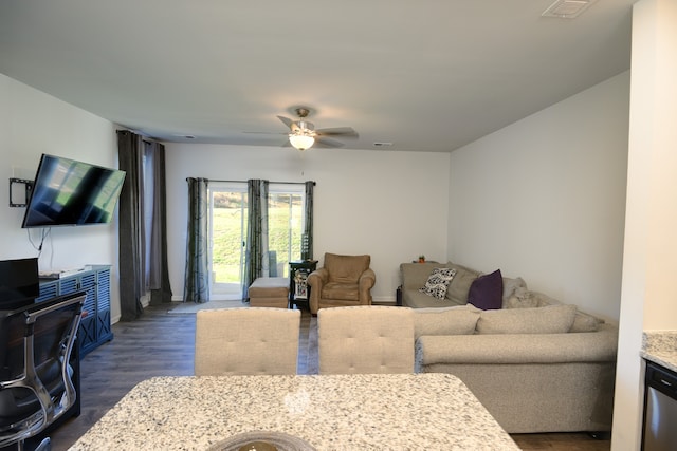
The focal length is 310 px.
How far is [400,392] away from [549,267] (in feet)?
8.91

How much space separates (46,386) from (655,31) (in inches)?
153

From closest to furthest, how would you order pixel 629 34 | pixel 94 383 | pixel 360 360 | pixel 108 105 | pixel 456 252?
pixel 360 360 → pixel 629 34 → pixel 94 383 → pixel 108 105 → pixel 456 252

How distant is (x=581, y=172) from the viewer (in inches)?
108

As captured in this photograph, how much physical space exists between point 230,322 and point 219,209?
14.1ft

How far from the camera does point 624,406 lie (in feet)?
5.68

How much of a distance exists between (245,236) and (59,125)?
2.80 meters

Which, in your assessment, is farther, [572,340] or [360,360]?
[572,340]

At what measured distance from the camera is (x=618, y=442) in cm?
176

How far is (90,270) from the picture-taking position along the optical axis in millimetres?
3354

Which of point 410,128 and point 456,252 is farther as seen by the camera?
point 456,252

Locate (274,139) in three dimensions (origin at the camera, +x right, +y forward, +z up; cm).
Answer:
(-101, 482, 135)

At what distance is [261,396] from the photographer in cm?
109

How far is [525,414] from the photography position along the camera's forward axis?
2111 millimetres

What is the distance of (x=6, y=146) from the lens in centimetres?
270

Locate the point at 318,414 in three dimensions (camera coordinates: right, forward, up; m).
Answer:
(-0.06, 1.00, -0.61)

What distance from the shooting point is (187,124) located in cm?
397

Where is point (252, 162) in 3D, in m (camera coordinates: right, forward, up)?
(-1.51, 5.36, 1.11)

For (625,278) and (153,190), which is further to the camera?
(153,190)

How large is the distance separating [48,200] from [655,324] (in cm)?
464

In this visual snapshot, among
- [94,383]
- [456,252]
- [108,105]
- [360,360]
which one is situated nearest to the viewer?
[360,360]

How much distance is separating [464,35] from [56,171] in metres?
3.62

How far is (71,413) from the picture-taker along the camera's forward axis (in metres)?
2.31
